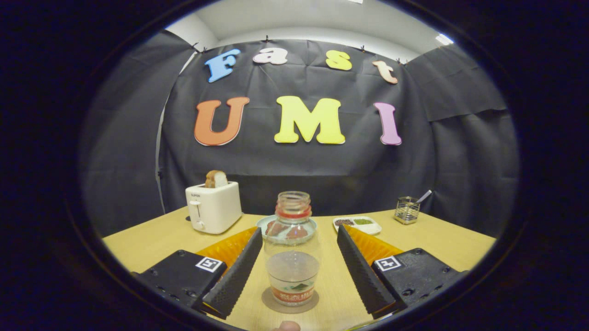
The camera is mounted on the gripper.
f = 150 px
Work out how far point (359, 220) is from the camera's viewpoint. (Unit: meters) The depth is 0.510 metres.
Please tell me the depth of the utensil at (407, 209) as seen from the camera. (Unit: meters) I'd estimate 0.459 metres.
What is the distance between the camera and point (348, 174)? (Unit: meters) About 0.700 metres.
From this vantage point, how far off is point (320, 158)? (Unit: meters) 0.700 metres or so.
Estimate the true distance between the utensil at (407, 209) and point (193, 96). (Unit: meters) approx 1.368 metres
